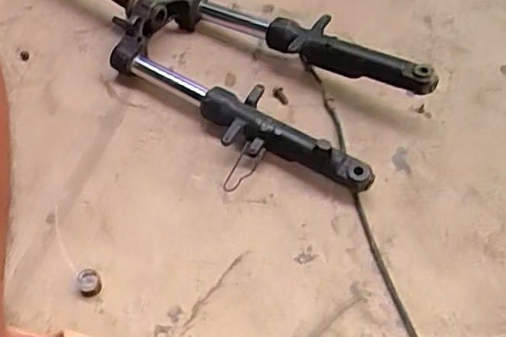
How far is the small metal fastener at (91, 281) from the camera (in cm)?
60.0
